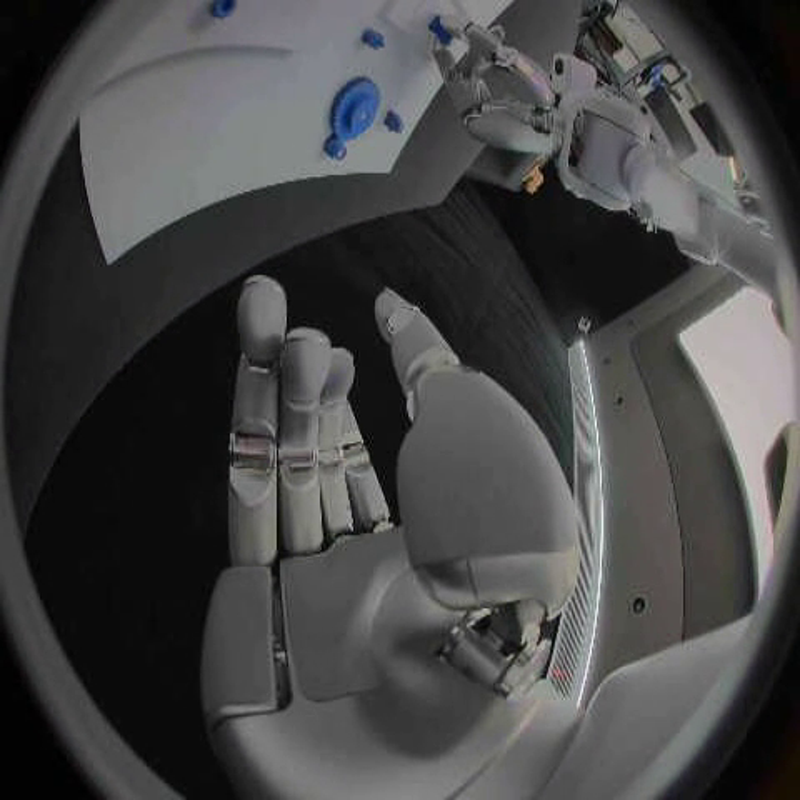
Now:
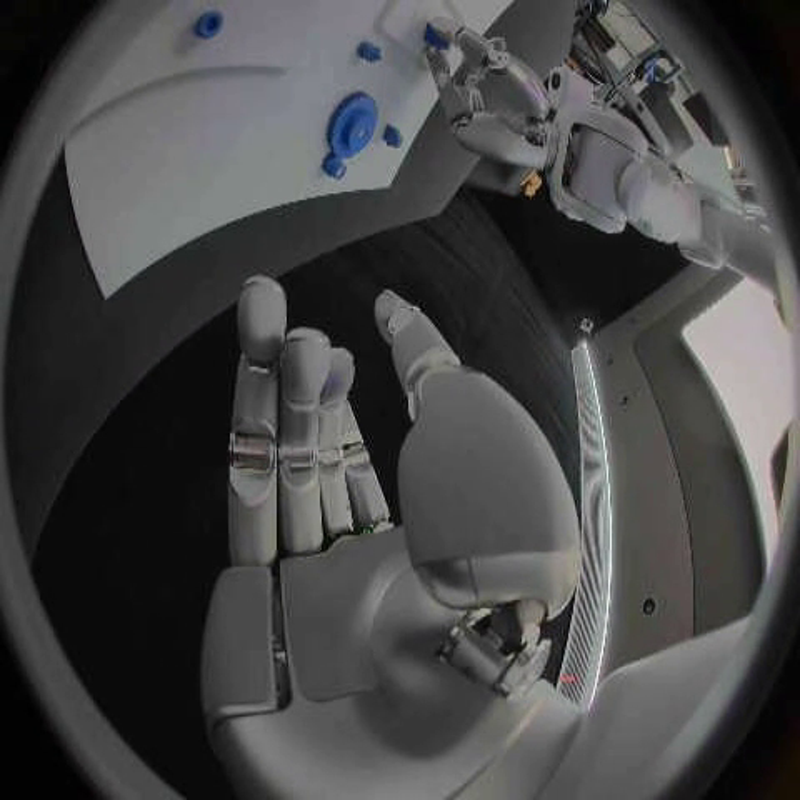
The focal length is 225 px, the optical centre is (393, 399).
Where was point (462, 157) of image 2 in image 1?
[465, 145]
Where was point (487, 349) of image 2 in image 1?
[484, 343]
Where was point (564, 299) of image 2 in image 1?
[563, 298]
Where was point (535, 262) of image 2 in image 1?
[535, 260]
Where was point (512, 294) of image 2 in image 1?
[511, 290]
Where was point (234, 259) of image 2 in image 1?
[234, 234]
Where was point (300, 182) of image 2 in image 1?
[302, 162]
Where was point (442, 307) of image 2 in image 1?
[440, 299]
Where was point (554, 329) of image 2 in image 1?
[552, 328]
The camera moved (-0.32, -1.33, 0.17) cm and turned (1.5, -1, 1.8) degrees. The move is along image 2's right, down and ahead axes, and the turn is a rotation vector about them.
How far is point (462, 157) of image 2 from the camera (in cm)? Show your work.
Same point in image 1: (465, 145)
Lens distortion: too large to triangulate
Depth by eye ≈ 41.8 cm
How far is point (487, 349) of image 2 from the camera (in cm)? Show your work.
Same point in image 1: (484, 343)
Lens distortion: too large to triangulate
Depth by eye ≈ 129.6 cm
